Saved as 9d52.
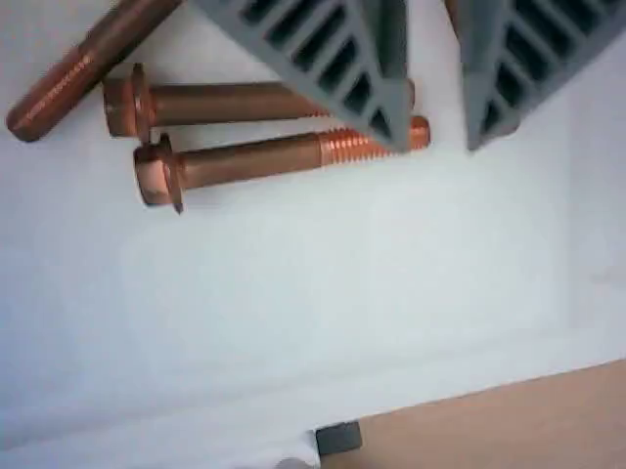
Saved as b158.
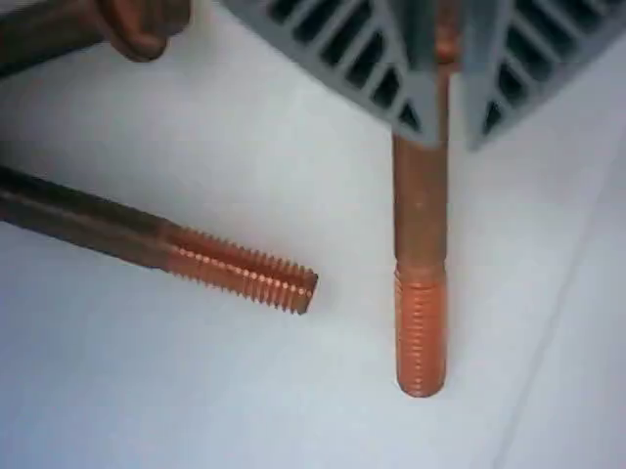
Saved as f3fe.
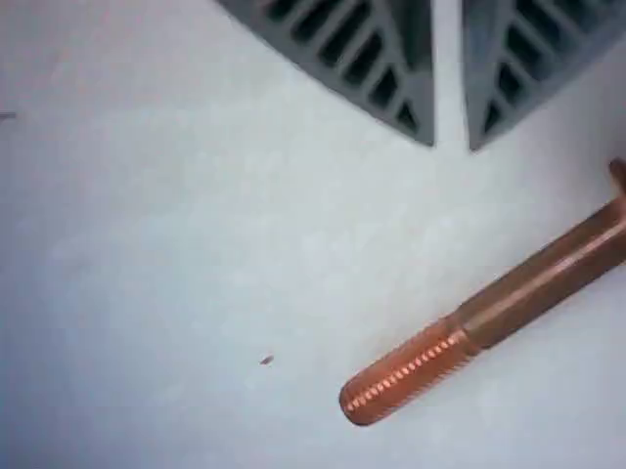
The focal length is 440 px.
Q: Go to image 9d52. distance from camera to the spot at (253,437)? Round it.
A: I'd say 21 cm.
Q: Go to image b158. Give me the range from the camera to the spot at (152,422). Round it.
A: About 14 cm from the camera.
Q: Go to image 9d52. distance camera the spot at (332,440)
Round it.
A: 21 cm or so.
